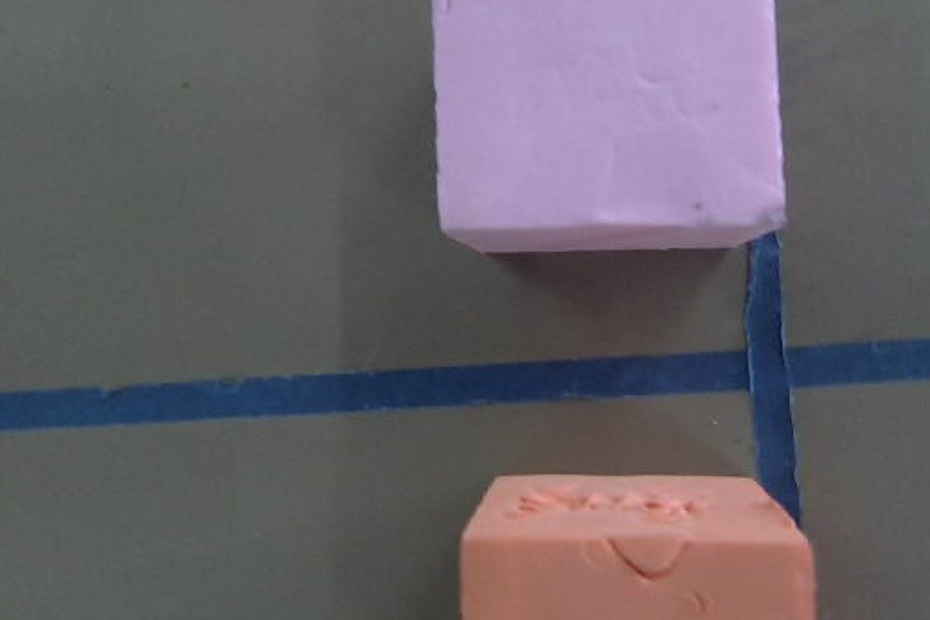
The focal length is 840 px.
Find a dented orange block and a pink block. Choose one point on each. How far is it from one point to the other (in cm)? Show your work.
Dented orange block: pixel (587, 570), depth: about 15.2 cm
Pink block: pixel (607, 56), depth: about 15.6 cm
Difference in the image plane: about 9.4 cm
Depth difference = 15.6 - 15.2 = 0.4 cm
Straight-line distance = sqrt(difference in the image plane^2 + depth difference^2) = sqrt(9.4^2 + 0.4^2) = 9.4 cm
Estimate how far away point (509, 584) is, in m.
0.153
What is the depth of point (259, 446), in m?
0.216
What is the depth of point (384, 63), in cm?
22.5
